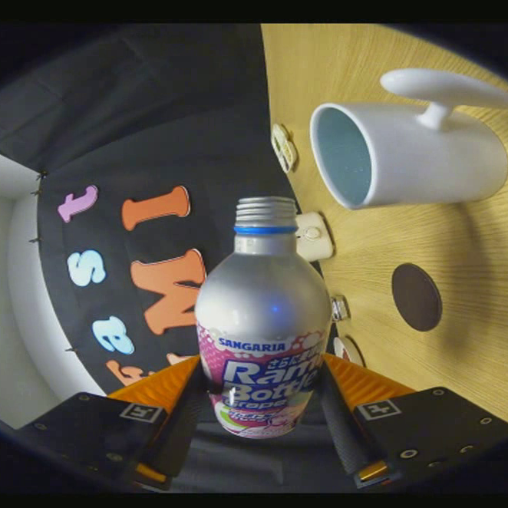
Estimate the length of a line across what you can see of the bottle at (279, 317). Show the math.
Actual span ≈ 5.8 cm
Endpoints: (196, 317), (330, 317)
Apparent span = 330 − 196 = 134 px
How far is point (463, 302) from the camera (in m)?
0.163
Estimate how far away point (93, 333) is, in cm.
95.9
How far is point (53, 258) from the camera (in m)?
0.932
